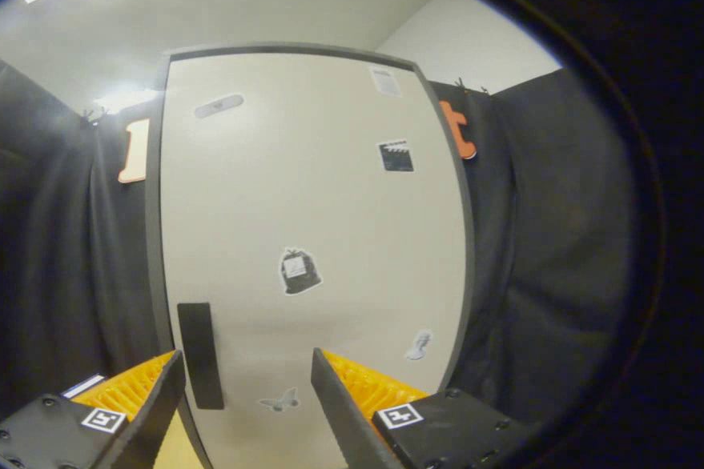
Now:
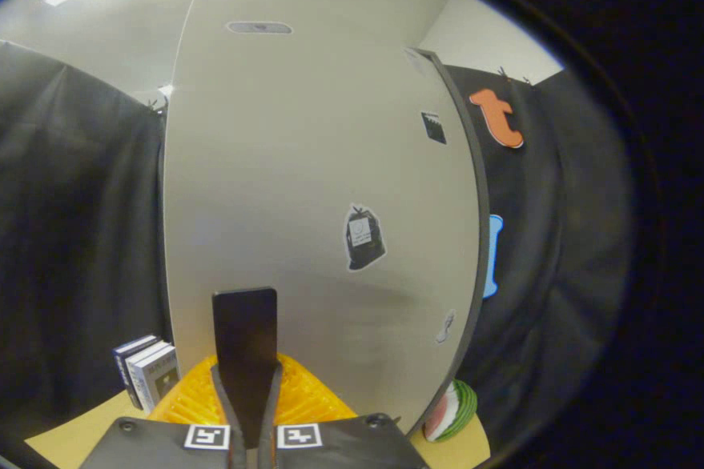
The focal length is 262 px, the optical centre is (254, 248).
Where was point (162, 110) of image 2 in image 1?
[97, 122]
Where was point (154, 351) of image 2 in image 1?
hidden
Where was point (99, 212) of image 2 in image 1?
[27, 234]
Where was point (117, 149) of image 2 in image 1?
[47, 162]
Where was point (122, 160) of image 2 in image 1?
[51, 175]
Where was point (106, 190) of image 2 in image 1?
[34, 208]
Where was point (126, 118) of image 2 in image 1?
[59, 127]
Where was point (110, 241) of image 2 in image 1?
[40, 267]
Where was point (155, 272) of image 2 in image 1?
[89, 300]
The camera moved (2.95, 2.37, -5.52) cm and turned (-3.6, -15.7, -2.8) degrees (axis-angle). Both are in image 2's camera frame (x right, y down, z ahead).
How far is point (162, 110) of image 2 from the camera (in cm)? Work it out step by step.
Same point in image 1: (97, 122)
Lens distortion: too large to triangulate
Estimated depth ≈ 100.4 cm
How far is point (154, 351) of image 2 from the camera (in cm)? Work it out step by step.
Same point in image 1: hidden, so can't triangulate
Estimated depth ≈ 57.9 cm
